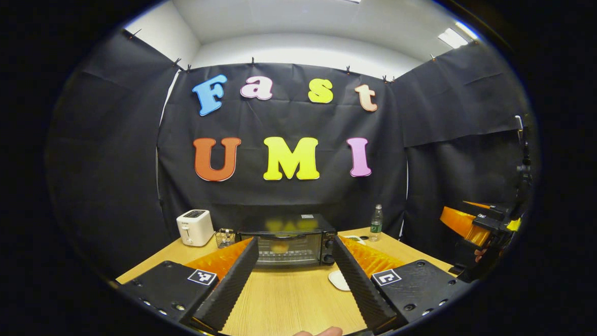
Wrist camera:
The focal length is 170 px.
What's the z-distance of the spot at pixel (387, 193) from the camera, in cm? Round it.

97

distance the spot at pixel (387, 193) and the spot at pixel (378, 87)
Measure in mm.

925

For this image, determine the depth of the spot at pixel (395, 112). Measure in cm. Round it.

102

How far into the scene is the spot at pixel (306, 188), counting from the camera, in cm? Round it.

91

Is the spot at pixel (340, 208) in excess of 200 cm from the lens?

No

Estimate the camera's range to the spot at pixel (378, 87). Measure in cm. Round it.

102

